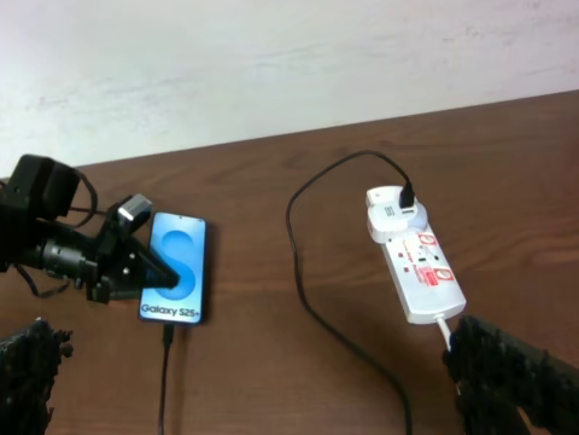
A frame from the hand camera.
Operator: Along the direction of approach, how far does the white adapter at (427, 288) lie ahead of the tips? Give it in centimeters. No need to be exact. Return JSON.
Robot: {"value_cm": 29}
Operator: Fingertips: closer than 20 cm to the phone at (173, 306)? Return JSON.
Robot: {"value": false}
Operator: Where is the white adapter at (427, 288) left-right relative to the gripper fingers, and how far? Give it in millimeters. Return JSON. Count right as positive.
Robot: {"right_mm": 201}
